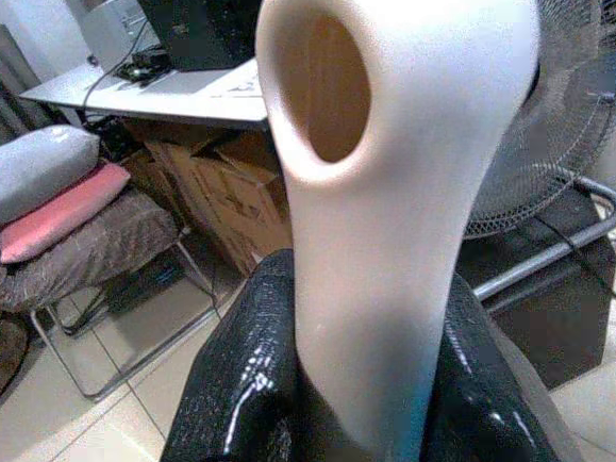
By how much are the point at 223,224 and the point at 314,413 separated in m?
1.176

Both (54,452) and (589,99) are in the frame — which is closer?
(589,99)

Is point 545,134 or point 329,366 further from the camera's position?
point 545,134

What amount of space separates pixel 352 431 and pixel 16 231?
4.199ft

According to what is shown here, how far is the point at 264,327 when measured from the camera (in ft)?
0.208

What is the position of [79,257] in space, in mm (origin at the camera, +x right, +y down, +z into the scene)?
(-580, 66, 1095)

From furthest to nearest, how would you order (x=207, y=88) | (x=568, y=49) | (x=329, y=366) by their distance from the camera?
(x=207, y=88) → (x=568, y=49) → (x=329, y=366)

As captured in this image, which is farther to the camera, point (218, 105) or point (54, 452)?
point (54, 452)

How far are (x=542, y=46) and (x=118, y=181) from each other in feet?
3.462

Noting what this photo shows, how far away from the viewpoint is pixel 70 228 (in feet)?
3.804

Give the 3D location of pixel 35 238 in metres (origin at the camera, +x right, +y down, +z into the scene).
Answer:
(-0.698, 0.020, 1.106)

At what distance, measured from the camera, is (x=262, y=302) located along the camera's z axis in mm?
68

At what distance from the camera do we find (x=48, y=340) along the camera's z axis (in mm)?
1120

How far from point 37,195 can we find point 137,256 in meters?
0.286

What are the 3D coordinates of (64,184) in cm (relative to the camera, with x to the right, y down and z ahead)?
(-63.8, -12.1, 112.9)

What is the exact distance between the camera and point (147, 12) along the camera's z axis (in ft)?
2.996

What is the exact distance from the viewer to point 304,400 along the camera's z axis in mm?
66

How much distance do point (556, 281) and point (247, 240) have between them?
719mm

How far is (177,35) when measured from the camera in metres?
0.890

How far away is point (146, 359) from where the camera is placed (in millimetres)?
1296

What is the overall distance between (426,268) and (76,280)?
3.948ft

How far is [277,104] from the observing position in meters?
0.065

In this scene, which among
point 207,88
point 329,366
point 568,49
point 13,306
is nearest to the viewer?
point 329,366
